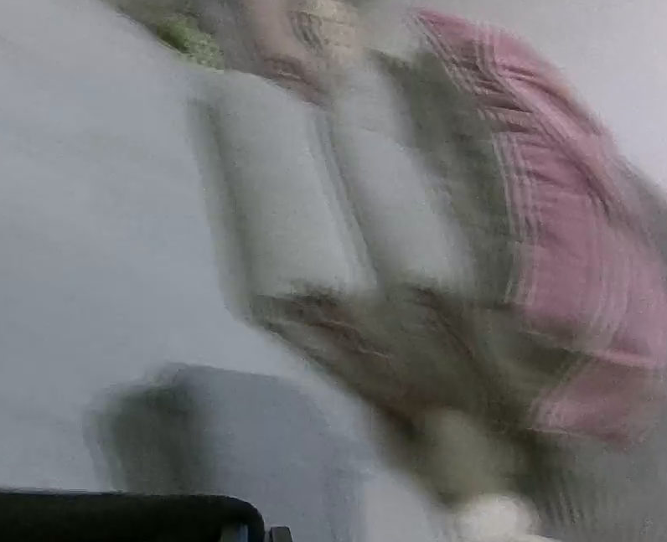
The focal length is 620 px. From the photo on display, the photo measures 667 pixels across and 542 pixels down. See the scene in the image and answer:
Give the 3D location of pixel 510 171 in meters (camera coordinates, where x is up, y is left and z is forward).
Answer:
(0.135, -0.229, 0.785)

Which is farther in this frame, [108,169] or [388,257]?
[388,257]

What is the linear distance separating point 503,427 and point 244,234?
1.466ft

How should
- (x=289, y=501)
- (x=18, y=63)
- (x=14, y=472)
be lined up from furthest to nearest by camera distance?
(x=18, y=63) → (x=289, y=501) → (x=14, y=472)

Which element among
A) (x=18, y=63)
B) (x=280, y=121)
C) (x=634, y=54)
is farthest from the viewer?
(x=634, y=54)

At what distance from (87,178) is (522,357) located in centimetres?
54.9

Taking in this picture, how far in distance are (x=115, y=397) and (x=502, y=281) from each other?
1.635 feet

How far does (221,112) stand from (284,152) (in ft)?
0.649

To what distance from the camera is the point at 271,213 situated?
801mm

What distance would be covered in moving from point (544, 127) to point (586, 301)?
25.1cm

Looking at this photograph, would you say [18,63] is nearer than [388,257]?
Yes

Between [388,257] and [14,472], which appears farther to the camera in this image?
[388,257]

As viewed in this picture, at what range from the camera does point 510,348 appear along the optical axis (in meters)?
0.764

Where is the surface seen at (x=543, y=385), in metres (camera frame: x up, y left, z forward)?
(-0.132, -0.263, 0.737)

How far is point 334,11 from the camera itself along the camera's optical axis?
1923 millimetres

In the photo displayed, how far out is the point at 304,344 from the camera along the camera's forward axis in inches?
29.90

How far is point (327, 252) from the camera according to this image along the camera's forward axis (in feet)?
2.457

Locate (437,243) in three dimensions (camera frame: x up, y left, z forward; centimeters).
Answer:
(3.7, -13.2, 78.7)

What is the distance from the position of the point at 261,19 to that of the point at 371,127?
1031mm

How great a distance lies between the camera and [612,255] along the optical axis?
2.342ft

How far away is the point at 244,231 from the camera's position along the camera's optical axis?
0.814 metres

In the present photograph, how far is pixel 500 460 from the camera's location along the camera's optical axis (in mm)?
856

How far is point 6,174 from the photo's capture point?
485 mm
